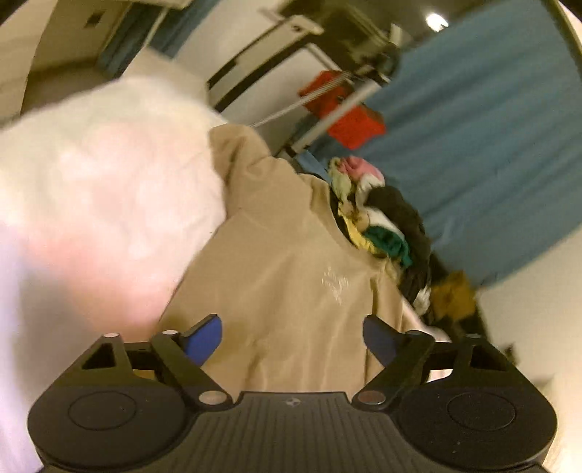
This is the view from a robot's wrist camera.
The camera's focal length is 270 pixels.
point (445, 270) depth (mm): 1694
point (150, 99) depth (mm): 312
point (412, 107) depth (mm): 1156
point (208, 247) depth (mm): 284
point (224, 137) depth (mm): 370
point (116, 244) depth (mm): 206
